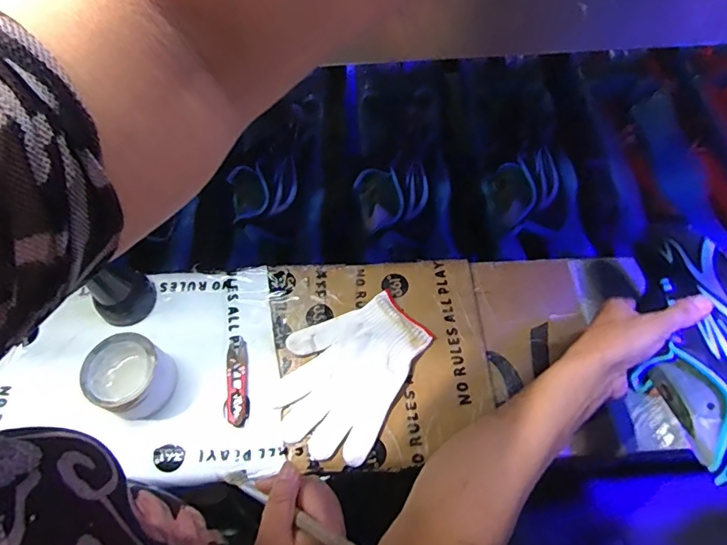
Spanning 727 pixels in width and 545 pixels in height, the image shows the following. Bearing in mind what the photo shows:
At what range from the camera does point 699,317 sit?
438 millimetres

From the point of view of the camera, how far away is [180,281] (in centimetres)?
62.7

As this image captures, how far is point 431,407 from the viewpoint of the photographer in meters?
0.545

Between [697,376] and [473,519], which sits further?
[697,376]

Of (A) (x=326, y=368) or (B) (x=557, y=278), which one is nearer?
(A) (x=326, y=368)

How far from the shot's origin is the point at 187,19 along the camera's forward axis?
0.602 ft

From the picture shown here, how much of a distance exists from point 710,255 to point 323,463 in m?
0.438

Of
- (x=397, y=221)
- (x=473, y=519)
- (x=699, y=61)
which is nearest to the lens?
(x=473, y=519)

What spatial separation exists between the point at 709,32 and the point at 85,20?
0.375 meters

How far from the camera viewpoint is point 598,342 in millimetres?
436

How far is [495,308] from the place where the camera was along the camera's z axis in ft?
1.971

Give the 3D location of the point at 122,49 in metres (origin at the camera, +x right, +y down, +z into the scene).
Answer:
(-0.085, -0.079, 0.173)

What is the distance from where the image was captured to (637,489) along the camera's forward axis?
2.302 feet

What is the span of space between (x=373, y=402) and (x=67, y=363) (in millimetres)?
369

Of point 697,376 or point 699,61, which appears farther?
point 699,61

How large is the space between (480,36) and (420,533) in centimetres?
36.2

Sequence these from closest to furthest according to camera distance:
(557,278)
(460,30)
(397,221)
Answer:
(460,30), (557,278), (397,221)

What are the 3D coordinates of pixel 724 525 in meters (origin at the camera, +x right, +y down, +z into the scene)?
(0.473, 0.331, 0.641)

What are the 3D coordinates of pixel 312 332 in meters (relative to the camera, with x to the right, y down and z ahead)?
(-0.061, 0.071, 0.585)

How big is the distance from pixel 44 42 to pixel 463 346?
0.500m

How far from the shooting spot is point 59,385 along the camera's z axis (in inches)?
22.45

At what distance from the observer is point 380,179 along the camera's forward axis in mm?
698

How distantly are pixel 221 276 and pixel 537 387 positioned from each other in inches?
15.80
